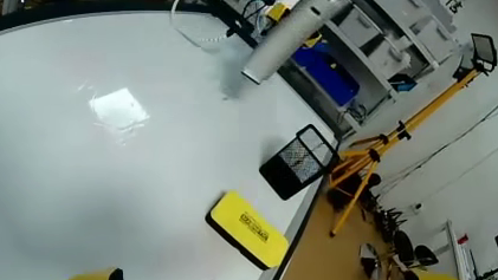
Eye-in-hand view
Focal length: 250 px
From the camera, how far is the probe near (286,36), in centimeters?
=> 31.9 centimeters.
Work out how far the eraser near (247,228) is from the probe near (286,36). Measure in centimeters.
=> 26.8 centimeters.
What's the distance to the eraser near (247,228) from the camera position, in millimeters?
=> 301 millimeters.
